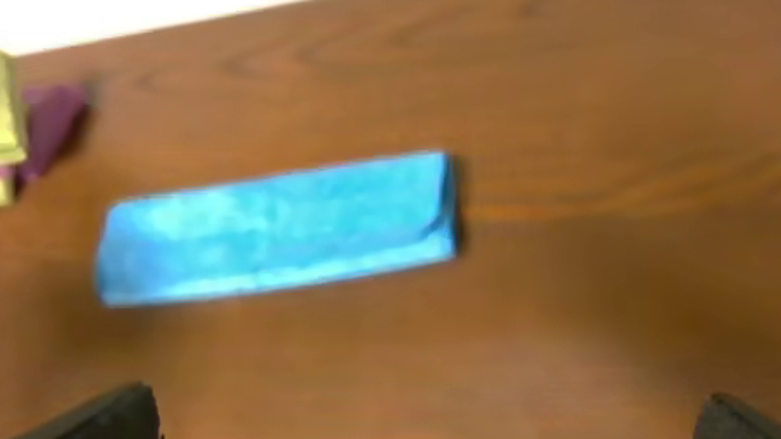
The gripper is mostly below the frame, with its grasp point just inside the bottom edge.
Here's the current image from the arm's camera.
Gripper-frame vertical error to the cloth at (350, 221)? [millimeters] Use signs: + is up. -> -103
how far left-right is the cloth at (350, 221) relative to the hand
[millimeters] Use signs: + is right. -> -58
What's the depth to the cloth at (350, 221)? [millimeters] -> 431
